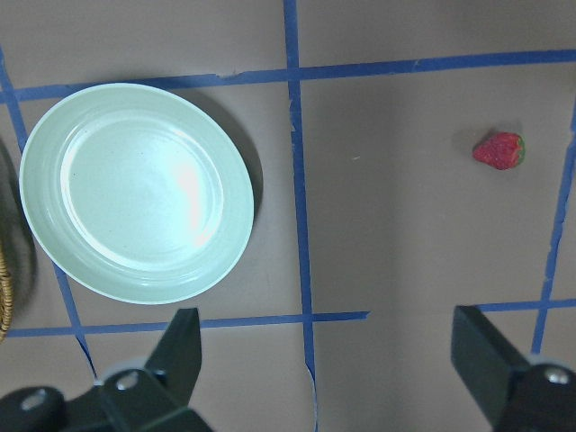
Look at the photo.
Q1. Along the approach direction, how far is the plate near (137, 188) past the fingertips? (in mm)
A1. I'd say 216 mm.

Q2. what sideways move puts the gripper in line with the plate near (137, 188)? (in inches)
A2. 6.1 in left.

